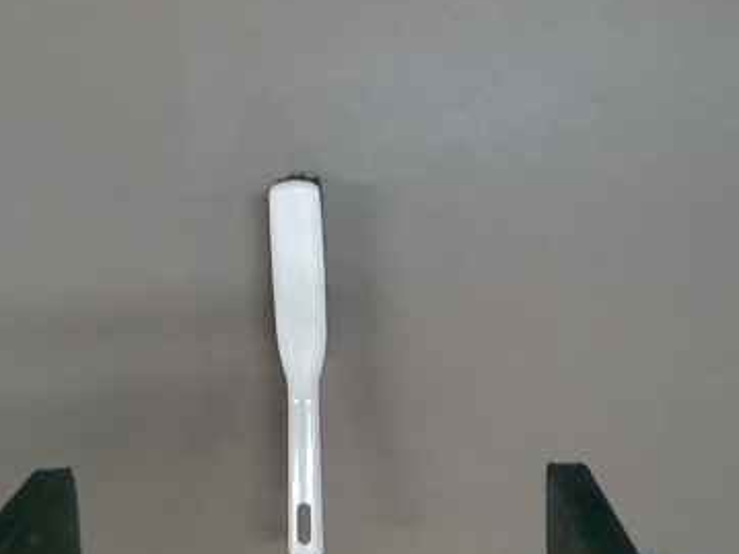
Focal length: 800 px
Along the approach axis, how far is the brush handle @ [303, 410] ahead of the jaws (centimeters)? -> 41.9 cm forward.
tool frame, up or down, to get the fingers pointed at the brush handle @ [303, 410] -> Down.
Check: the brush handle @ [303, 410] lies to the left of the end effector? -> yes
